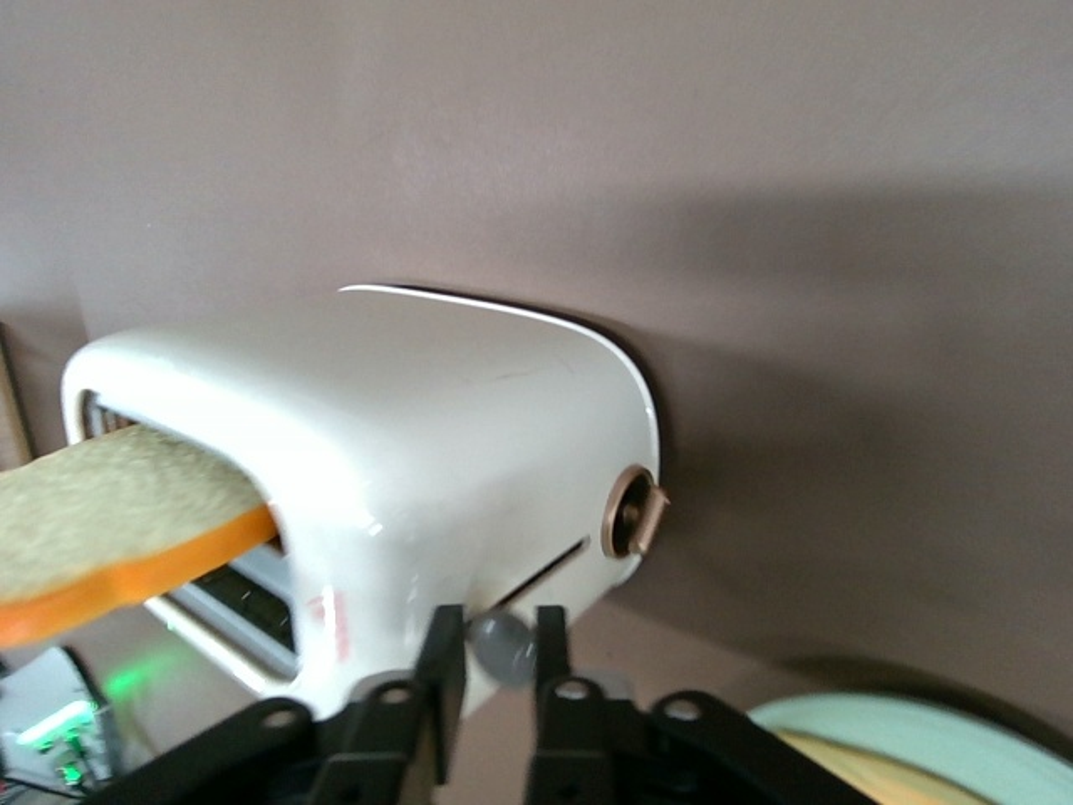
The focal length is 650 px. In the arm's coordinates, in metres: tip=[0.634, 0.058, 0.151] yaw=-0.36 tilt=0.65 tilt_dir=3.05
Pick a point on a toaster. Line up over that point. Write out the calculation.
Toaster: pixel (445, 448)
Spot straight below the gripper: (736, 442)
Offset right in the picture ≈ -0.043 m
Offset up in the picture ≈ 0.029 m
Picture right, in the arm's axes = (cos(yaw), sin(yaw)) = (cos(-0.36), sin(-0.36)) = (0.936, -0.352)
Picture up, in the arm's axes = (-sin(yaw), cos(yaw)) = (0.352, 0.936)
Move = offset right × picture right + offset up × picture up = -0.043 × (0.936, -0.352) + 0.029 × (0.352, 0.936) = (-0.030, 0.042) m
Target = tip + move = (0.634, 0.058) + (-0.030, 0.042) = (0.604, 0.100) m
Distance to move = √((-0.030)² + 0.042²) = 0.052 m
Lined up before moving (within 0.02 m)? 0.052 ≥ 0.02, so no
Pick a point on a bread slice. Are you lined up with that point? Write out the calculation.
Bread slice: pixel (118, 519)
Spot straight below the gripper: (736, 442)
Offset right in the picture ≈ -0.134 m
Offset up in the picture ≈ 0.004 m
Picture right, in the arm's axes = (cos(yaw), sin(yaw)) = (cos(-0.36), sin(-0.36)) = (0.936, -0.352)
Picture up, in the arm's axes = (-sin(yaw), cos(yaw)) = (0.352, 0.936)
Move = offset right × picture right + offset up × picture up = -0.134 × (0.936, -0.352) + 0.004 × (0.352, 0.936) = (-0.124, 0.051) m
Target = tip + move = (0.634, 0.058) + (-0.124, 0.051) = (0.510, 0.109) m
Distance to move = √((-0.124)² + 0.051²) = 0.134 m
Lined up (within 0.02 m)? 0.134 ≥ 0.02, so no
